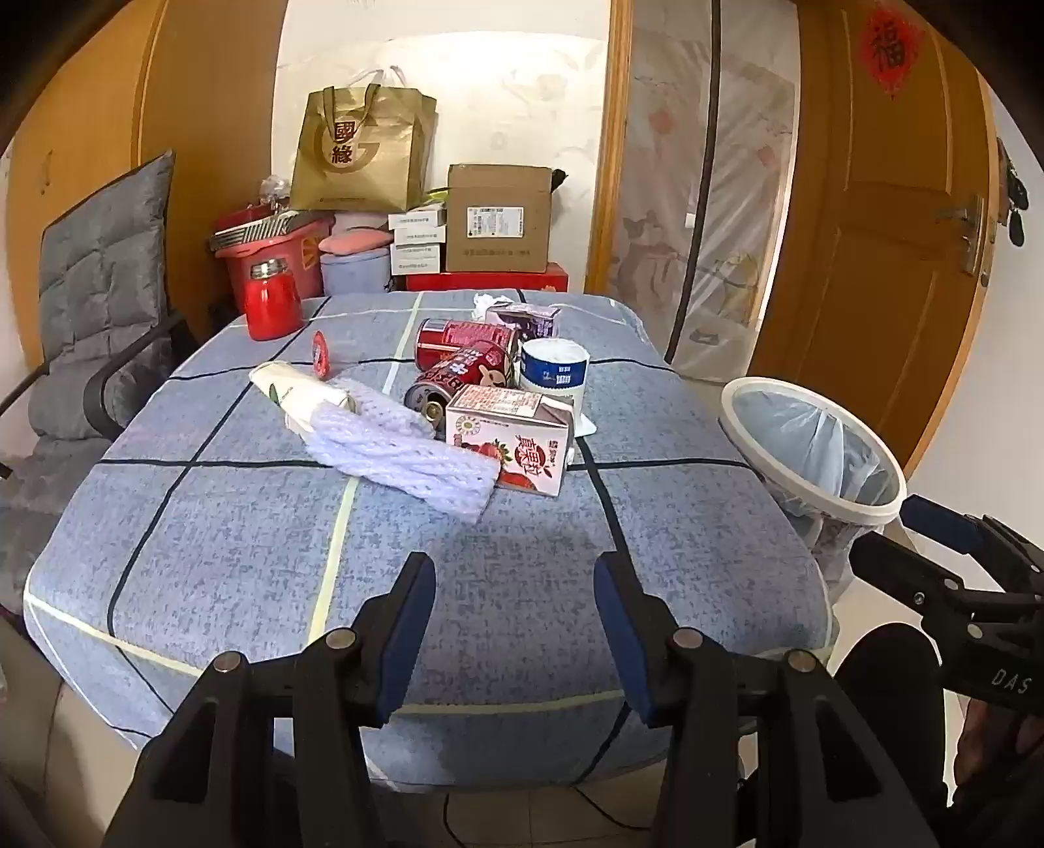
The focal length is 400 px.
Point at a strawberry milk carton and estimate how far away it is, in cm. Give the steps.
Pixel: (516, 438)
Edges: (445, 420), (570, 453)
Span in the image = sqrt((570 - 445)^2 + (453 - 420)^2) = 129 px
Real span ≈ 7.4 cm
Distance = focal length * real span / span in the image = 400 * 7.4 / 129 = 22.9 cm
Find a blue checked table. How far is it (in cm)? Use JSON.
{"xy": [496, 555], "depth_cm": 20.5}
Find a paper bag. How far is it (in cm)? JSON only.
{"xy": [363, 154], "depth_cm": 63.0}
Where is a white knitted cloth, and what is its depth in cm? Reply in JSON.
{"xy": [405, 451], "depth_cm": 21.5}
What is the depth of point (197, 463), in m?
0.244
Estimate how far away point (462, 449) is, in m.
0.225
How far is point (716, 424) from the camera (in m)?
0.334
